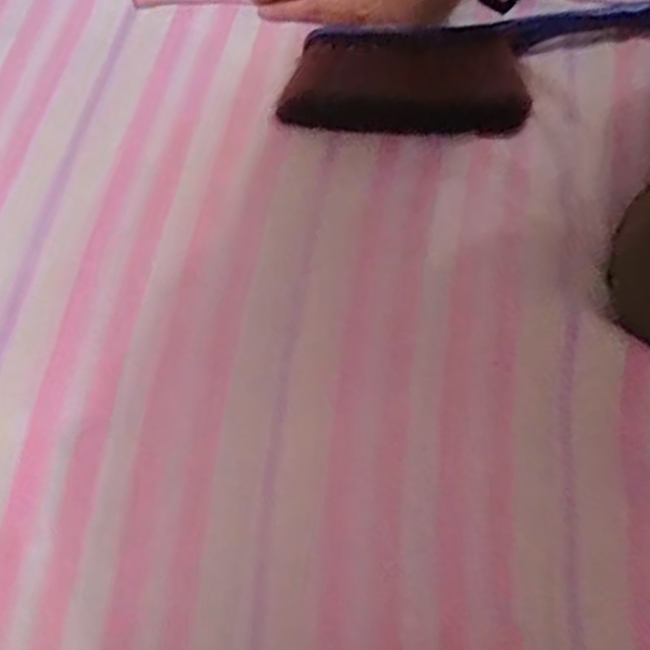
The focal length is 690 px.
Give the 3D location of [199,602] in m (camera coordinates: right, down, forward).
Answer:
(-0.075, 0.165, 0.395)

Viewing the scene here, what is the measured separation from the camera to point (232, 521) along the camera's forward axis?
42.2 cm

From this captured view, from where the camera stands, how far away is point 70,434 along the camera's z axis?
0.423 meters

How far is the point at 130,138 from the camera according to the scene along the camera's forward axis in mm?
542

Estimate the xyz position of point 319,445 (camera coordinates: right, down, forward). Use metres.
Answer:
(-0.005, 0.079, 0.446)

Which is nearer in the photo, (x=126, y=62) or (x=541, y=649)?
(x=541, y=649)

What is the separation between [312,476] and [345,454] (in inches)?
1.02

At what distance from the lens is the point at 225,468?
433mm

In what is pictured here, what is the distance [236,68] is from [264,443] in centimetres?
32.8

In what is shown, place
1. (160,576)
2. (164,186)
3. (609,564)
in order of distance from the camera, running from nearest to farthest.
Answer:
1. (160,576)
2. (609,564)
3. (164,186)

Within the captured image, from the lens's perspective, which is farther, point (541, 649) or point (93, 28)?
point (93, 28)

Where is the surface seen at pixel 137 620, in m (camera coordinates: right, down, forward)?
(-0.109, 0.172, 0.382)

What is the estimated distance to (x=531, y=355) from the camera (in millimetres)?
488

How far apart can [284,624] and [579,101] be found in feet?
1.598

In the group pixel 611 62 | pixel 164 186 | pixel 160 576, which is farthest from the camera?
pixel 611 62

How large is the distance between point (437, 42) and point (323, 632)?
45.0cm

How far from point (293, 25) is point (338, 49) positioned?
0.244 ft

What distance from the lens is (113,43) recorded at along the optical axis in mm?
576

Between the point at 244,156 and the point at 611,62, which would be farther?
the point at 611,62

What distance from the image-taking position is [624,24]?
0.631 meters

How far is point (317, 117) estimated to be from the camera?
564mm

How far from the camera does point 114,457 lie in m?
0.421

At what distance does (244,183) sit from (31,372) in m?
0.212
